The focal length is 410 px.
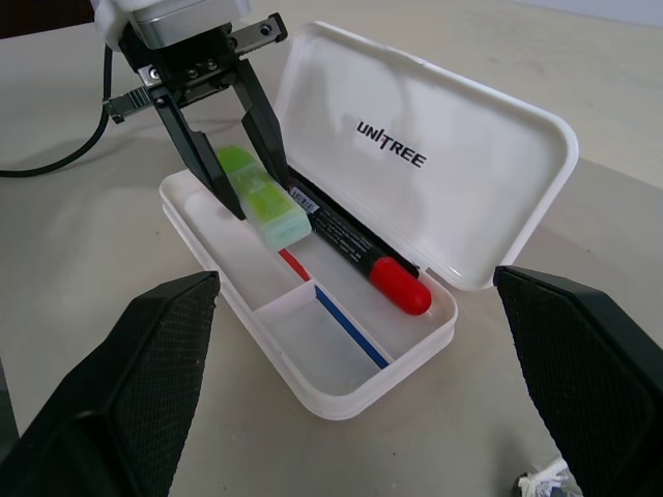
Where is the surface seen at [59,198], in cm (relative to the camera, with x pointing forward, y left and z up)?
(29.4, 19.4, 3.6)

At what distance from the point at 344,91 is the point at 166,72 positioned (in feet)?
0.36

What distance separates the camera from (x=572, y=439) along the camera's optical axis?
0.07m

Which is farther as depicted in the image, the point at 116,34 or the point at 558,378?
the point at 116,34

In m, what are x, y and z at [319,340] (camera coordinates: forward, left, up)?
(0.203, 0.004, -0.045)

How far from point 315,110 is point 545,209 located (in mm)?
161

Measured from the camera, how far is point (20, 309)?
0.23 m

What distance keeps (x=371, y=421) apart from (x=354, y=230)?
10.6cm

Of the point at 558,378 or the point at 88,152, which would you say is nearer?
the point at 558,378

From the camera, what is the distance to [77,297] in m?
0.23

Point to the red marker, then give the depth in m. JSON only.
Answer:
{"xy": [358, 255], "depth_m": 0.230}

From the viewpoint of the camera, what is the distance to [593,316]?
69 millimetres

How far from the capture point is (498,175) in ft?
0.63

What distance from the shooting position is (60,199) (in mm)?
293

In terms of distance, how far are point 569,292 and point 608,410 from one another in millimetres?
21

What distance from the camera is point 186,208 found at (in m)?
0.27

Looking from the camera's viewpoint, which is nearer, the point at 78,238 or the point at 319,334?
the point at 319,334

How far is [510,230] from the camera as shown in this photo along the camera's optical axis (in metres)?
0.19
